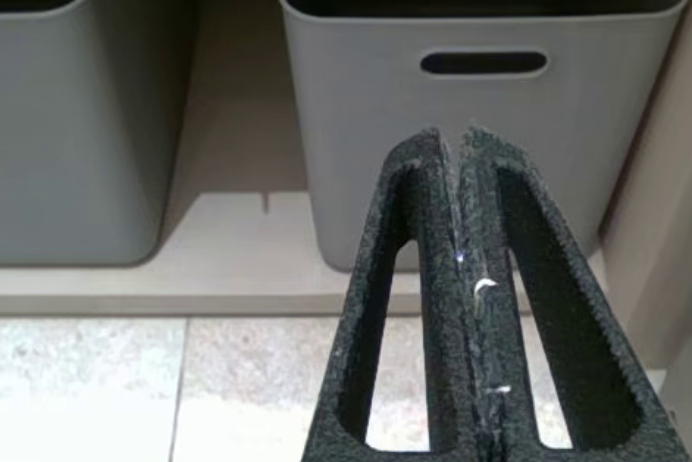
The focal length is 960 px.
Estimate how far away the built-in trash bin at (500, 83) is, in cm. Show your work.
Real size ≈ 23.5 cm
Opposite edges: (294, 83), (653, 83)
Apparent size = 653 − 294 = 359 px
Depth = focal length × real size / apparent size = 960 × 23.5 / 359 = 62.8 cm
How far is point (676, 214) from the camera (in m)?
0.647
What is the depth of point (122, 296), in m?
0.815
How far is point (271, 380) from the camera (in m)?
0.804
